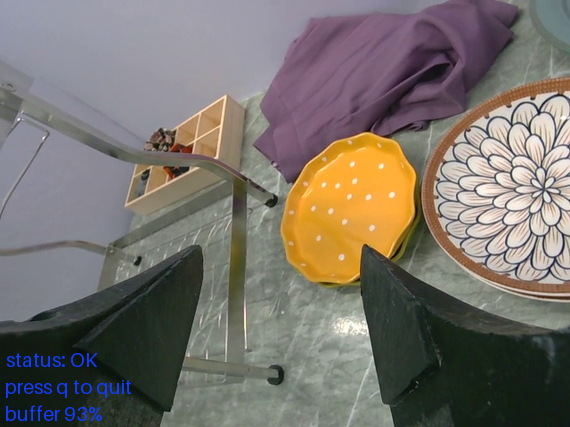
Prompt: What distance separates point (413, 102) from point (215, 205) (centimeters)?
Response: 39.1

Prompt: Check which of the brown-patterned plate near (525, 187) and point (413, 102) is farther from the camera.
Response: point (413, 102)

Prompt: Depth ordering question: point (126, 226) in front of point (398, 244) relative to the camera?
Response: no

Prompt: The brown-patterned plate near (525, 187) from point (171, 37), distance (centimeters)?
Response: 62.1

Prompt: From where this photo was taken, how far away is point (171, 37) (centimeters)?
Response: 64.3

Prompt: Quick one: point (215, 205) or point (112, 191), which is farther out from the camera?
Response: point (112, 191)

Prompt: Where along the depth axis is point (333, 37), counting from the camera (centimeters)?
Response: 55.8

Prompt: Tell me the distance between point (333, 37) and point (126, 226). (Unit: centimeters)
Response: 67.6

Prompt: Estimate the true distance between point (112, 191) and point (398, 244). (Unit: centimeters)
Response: 76.8

